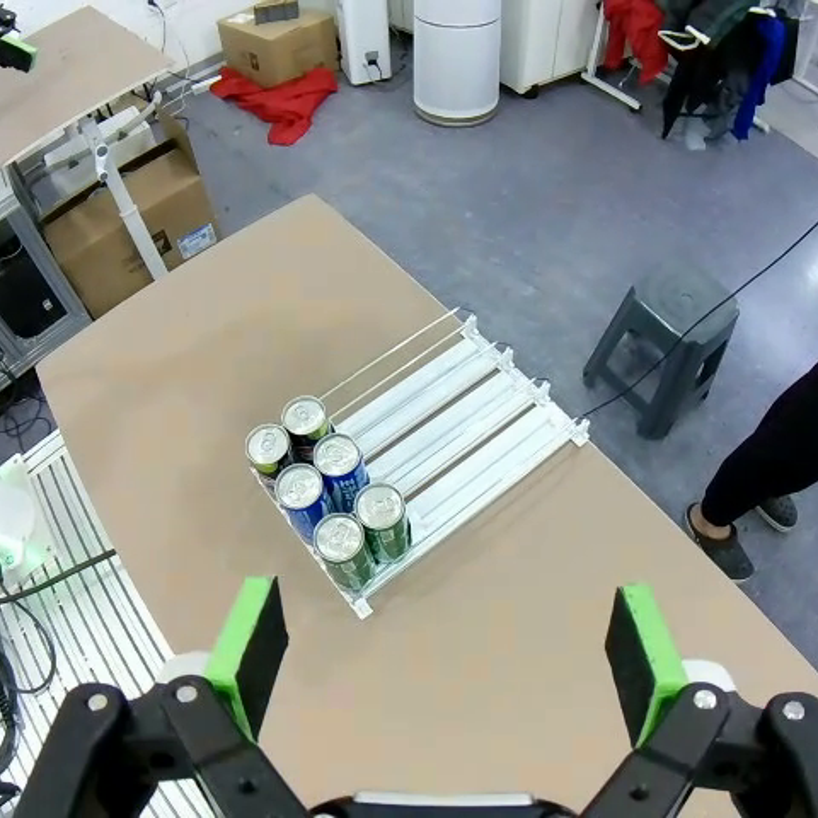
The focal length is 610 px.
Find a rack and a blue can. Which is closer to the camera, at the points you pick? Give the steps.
Rack: pixel (449, 430), depth ≈ 81.8 cm
Blue can: pixel (302, 493), depth ≈ 62.7 cm
Compare the depths: 62.7 < 81.8
Answer: blue can
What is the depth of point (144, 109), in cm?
208.4
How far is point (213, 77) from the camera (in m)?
2.936
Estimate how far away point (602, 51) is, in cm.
256.9
